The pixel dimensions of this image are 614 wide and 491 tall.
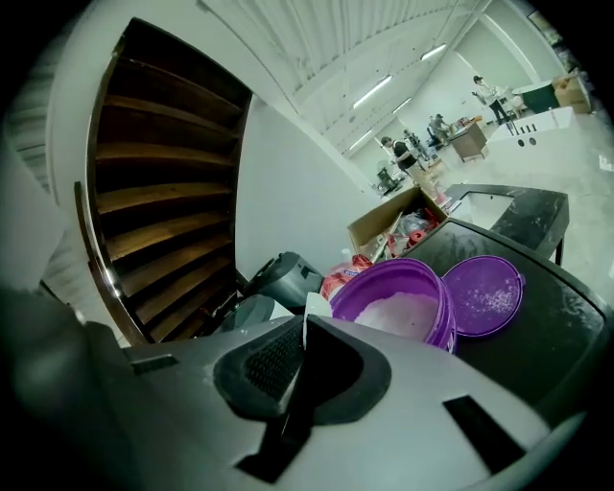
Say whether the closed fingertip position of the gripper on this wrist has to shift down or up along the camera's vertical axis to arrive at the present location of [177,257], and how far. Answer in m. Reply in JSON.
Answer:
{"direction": "down", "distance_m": 0.058}

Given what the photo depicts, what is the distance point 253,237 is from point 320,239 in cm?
74.8

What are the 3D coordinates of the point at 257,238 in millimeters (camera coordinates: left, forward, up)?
(530, 1561, 67)

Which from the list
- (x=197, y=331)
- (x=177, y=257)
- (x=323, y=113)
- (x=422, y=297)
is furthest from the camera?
(x=323, y=113)

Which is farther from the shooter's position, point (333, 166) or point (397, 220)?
point (333, 166)

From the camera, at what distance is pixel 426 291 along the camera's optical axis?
15.2 centimetres

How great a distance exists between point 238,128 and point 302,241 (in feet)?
4.366

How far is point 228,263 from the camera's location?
166.7cm

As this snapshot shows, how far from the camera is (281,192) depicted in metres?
1.344

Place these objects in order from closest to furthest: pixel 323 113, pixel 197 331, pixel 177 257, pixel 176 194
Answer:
pixel 176 194 < pixel 177 257 < pixel 197 331 < pixel 323 113

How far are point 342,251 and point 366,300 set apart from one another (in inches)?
4.86

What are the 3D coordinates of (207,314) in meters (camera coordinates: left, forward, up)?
(0.989, 1.221, -0.708)

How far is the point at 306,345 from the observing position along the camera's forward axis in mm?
100

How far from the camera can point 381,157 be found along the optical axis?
4097 millimetres

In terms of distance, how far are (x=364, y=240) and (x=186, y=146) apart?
152.7cm

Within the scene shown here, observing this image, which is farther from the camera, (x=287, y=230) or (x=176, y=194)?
(x=287, y=230)

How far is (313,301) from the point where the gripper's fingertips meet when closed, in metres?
0.032

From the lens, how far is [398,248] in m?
0.505

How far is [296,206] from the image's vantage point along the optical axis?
136.2cm

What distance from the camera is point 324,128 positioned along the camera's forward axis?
2.855 metres

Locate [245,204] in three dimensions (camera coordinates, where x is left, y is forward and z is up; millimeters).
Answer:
(645, 1458, 426)

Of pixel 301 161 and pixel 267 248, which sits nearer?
pixel 301 161

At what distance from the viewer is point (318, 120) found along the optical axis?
2423mm

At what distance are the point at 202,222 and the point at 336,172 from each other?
1294mm

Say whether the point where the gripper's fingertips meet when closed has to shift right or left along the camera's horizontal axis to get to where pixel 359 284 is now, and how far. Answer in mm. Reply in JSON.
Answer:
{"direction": "right", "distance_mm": 97}

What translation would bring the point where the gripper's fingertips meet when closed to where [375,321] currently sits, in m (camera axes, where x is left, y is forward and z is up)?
(-0.118, 0.093, -0.069)

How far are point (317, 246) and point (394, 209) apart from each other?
0.809 m
